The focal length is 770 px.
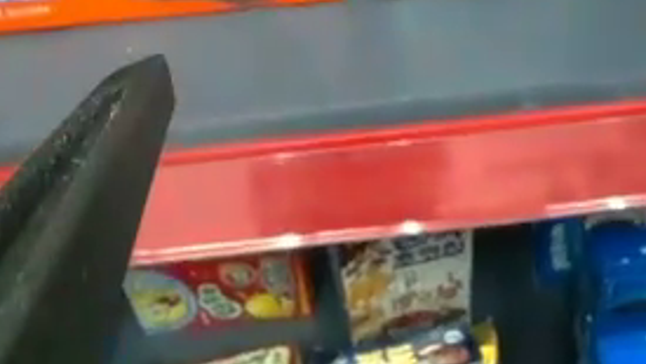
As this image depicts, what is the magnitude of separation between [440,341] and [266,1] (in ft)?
0.97

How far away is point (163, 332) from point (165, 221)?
459 millimetres

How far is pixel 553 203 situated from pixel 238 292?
1.502 ft

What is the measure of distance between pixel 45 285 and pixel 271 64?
0.23 meters

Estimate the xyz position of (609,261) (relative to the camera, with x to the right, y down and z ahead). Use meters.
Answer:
(0.229, 0.063, 0.598)

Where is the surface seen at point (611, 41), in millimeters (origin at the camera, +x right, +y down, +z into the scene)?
(115, -56, 292)

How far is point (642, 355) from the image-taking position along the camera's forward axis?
0.55 meters

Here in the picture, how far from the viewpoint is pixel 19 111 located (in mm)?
313

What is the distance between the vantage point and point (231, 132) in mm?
290

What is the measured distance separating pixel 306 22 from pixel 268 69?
3.3cm

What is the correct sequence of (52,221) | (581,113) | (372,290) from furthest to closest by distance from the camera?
(372,290) > (581,113) > (52,221)

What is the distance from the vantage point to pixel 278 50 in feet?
1.03

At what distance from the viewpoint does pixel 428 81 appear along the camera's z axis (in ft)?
0.95

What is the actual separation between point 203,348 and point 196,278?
0.07 metres

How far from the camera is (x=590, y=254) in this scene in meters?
0.61

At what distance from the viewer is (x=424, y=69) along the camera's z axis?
0.29 metres

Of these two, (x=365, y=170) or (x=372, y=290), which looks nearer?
(x=365, y=170)

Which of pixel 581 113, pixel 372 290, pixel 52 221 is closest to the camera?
pixel 52 221

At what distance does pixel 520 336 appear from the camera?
705 millimetres

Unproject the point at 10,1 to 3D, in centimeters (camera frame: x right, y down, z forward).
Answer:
(-12.9, -7.6, 33.4)

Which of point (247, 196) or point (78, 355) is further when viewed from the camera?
point (247, 196)

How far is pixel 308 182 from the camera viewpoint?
0.29 metres

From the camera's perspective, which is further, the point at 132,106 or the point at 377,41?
the point at 377,41
